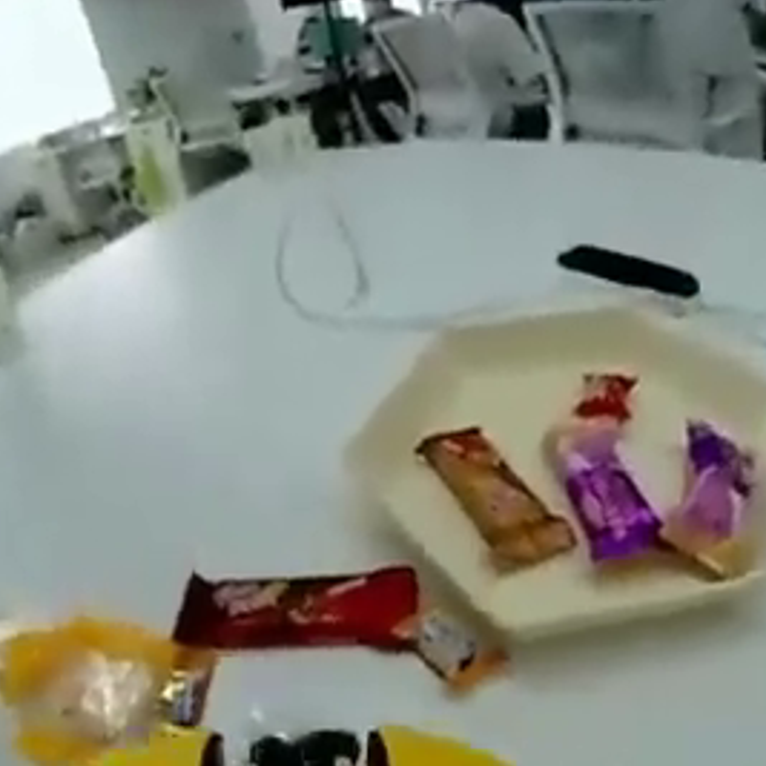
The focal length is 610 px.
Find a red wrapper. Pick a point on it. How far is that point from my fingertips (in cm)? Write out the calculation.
Where the fingertips would meet: at (347, 698), depth ≈ 12.8 cm
Red wrapper: at (302, 612), depth ≈ 23.0 cm
Ahead = object depth − fingertip depth = 23.0 − 12.8 = 10.2 cm
Right of the fingertips ≈ -0.9 cm
Down from the fingertips ≈ 0.7 cm
Straight-line distance = √(ahead² + right² + down²) = √(10.2² + (-0.9)² + 0.7²) = 10.3 cm
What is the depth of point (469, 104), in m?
1.75
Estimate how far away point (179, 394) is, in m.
0.41
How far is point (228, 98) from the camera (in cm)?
332.8
